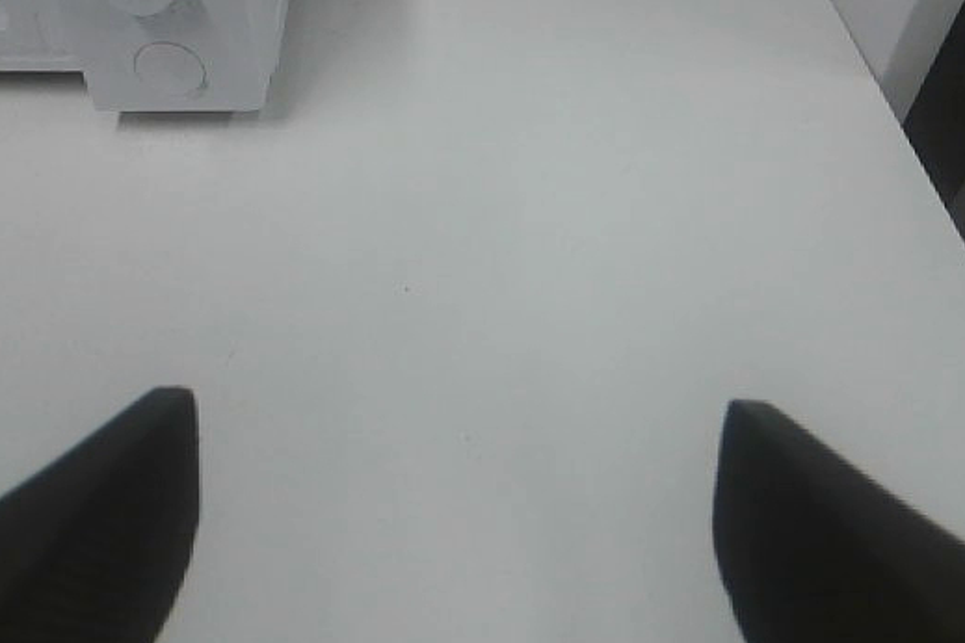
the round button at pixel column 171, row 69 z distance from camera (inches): 19.2
